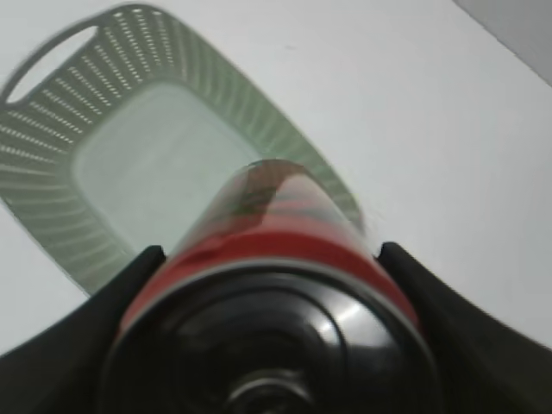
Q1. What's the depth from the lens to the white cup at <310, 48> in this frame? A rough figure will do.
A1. I can't spot any white cup.

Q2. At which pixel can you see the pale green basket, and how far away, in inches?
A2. <51, 208>, 12 inches

